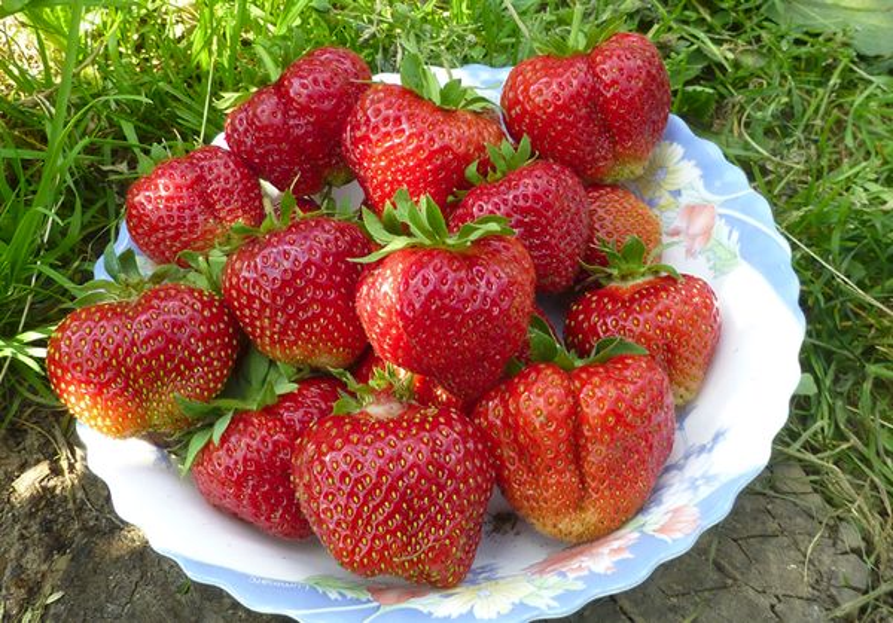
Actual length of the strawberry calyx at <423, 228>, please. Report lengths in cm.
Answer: 4.3
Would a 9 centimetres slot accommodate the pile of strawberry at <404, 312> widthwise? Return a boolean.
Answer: false
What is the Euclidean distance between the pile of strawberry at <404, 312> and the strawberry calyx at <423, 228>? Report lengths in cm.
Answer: 2.5
